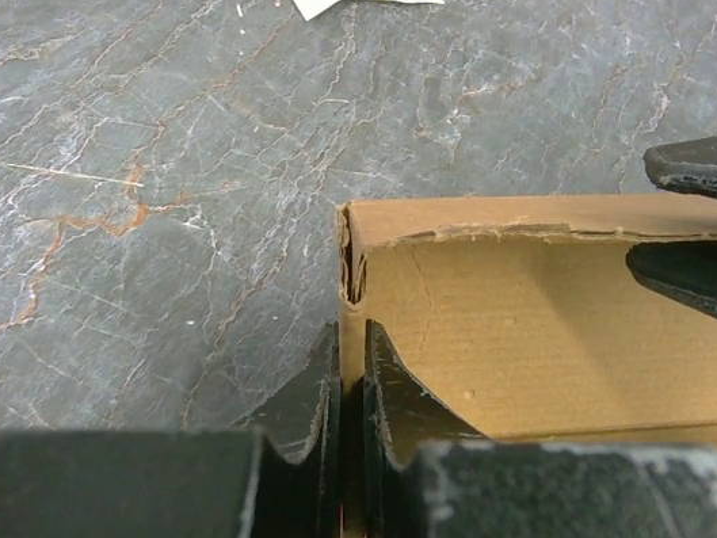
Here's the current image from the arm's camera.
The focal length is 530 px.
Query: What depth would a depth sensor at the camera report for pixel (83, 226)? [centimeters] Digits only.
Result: 18.8
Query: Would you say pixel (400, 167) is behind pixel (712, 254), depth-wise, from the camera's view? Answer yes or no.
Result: Yes
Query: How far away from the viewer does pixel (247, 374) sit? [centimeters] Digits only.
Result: 18.2
